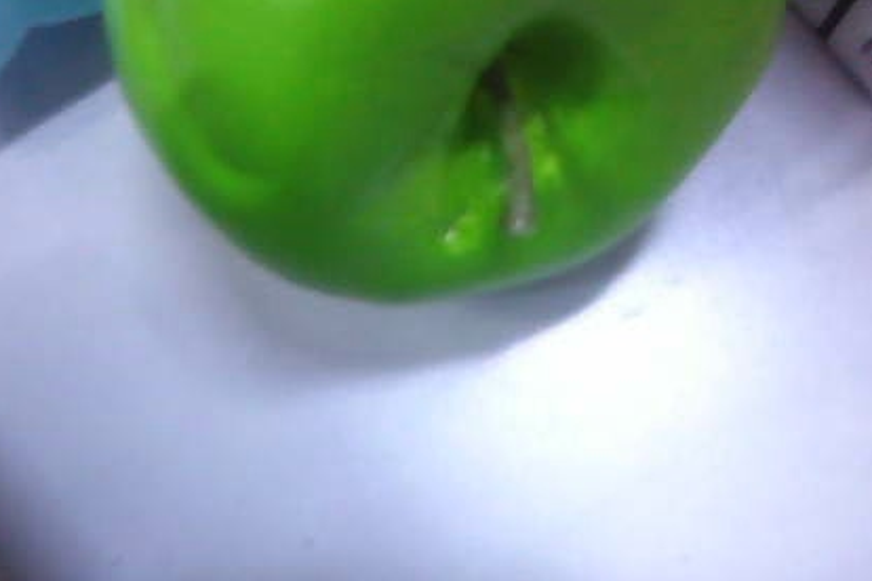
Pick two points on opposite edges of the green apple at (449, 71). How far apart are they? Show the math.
True size ≈ 7.1 cm
Edges: (119, 71), (761, 71)
Apparent size = 761 − 119 = 642 px
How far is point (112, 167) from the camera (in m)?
0.163
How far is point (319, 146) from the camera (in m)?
0.093
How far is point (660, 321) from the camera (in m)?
0.146
